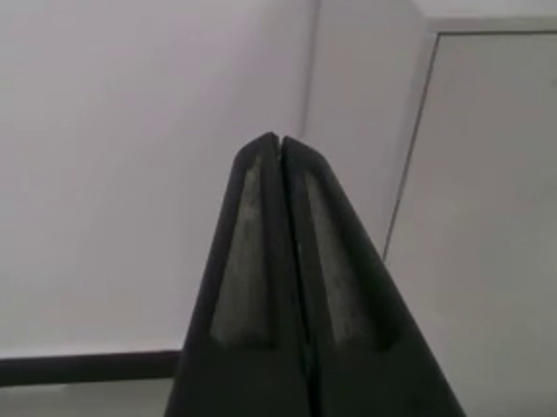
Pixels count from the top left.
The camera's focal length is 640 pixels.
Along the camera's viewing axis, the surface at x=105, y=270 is 30.1 inches out.
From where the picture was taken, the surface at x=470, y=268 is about 18.6 inches away.
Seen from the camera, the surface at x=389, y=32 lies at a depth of 15.0 inches.
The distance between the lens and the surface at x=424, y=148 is 15.2 inches.
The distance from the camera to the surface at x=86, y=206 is 27.2 inches.
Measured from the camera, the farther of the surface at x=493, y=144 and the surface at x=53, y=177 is the surface at x=53, y=177.
